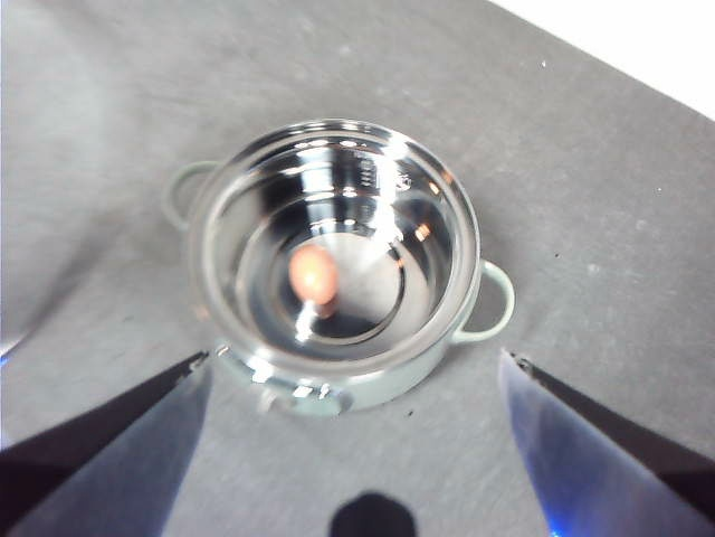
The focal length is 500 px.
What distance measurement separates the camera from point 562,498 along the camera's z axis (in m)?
0.104

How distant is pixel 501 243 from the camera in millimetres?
549

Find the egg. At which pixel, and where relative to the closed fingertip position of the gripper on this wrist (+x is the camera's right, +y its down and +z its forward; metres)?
(314,274), offset (-0.045, -0.019, 0.308)

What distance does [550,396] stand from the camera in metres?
0.107

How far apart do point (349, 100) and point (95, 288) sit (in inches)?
14.01

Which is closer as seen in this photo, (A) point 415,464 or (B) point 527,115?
(A) point 415,464

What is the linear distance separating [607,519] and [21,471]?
9.2cm

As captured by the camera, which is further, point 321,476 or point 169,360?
point 169,360

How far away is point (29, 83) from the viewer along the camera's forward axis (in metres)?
0.618

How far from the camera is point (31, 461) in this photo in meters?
0.070

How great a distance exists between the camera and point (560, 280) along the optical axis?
0.533 meters

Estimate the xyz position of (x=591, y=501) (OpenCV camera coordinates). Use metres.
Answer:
(0.042, 0.044, 0.094)

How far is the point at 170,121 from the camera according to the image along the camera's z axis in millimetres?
602

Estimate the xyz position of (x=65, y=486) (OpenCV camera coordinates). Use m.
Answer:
(-0.043, 0.031, 0.072)

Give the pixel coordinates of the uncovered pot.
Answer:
[334, 262]

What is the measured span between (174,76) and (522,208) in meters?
0.450

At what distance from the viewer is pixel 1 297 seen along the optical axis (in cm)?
51.5

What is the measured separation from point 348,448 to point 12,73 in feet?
1.995

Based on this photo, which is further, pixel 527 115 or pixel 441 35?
pixel 441 35
